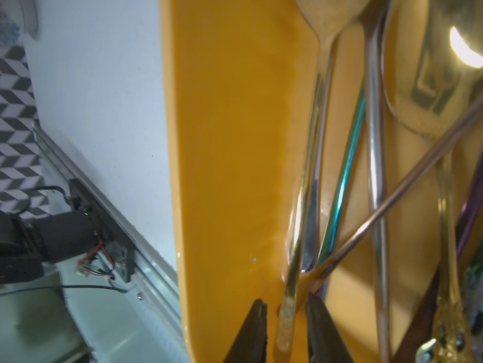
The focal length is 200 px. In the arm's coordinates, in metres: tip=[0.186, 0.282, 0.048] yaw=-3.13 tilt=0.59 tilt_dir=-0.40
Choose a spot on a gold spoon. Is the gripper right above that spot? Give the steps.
Gold spoon: at (447, 39)
Spot straight below the gripper: (308, 265)
Error right in the picture ≈ 0.047 m
Error up in the picture ≈ 0.101 m
Picture right, in the arm's axes = (cos(yaw), sin(yaw)) = (cos(-3.13), sin(-3.13)) = (-1.000, -0.012)
Picture up, in the arm's axes = (-sin(yaw), cos(yaw)) = (0.012, -1.000)
Move = error right · picture right + error up · picture up = 0.047 · (-1.000, -0.012) + 0.101 · (0.012, -1.000) = (-0.046, -0.102) m
Target = tip + move = (0.186, 0.282) + (-0.046, -0.102) = (0.140, 0.180) m
Length of the move = √((-0.046)² + (-0.102)²) = 0.112 m
Lined up (within 0.02 m)? 0.112 ≥ 0.02, so no
